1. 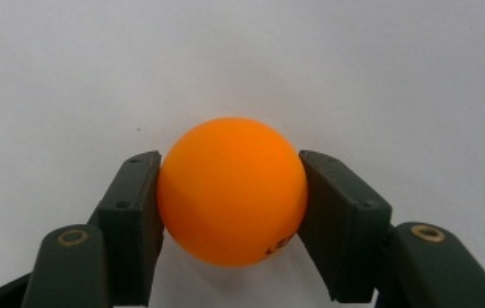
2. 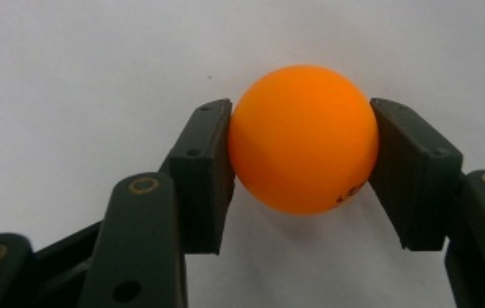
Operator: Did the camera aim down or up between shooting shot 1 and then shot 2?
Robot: down
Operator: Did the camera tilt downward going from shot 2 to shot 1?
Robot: no
